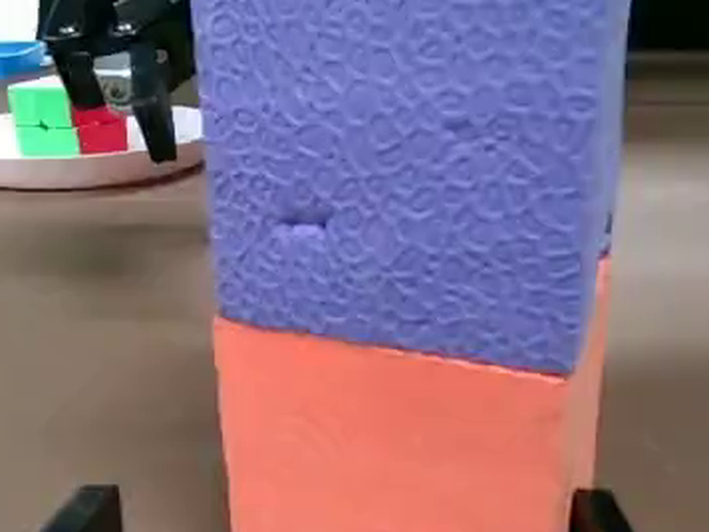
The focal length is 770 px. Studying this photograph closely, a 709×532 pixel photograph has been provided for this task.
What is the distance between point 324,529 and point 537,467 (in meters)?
0.042

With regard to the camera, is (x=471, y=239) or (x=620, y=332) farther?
(x=620, y=332)

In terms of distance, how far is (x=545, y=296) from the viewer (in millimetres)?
107

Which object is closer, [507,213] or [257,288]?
[507,213]

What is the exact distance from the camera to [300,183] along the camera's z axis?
0.116m

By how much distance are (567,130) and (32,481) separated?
0.160m

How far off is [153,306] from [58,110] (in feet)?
0.780

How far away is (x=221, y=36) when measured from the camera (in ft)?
0.371

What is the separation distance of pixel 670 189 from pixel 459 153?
376 millimetres

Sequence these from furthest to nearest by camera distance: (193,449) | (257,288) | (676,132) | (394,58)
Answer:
(676,132), (193,449), (257,288), (394,58)

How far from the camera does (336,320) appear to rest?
0.122 metres

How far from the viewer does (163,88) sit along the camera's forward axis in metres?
0.328

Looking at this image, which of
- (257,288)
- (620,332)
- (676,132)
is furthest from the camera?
(676,132)

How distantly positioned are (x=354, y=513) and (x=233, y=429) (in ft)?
0.085

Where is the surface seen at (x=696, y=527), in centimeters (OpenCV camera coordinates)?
(7.7, 5.9, 17.1)

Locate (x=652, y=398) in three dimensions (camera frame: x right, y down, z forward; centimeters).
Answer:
(8.8, 3.9, 22.4)

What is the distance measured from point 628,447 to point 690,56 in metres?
1.142

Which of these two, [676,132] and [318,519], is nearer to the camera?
[318,519]

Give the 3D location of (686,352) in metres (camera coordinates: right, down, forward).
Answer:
(0.110, 0.029, 0.250)

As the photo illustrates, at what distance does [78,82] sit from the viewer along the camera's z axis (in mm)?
350

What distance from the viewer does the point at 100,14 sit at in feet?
1.113

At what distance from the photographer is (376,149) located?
0.109 m

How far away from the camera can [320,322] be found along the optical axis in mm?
123
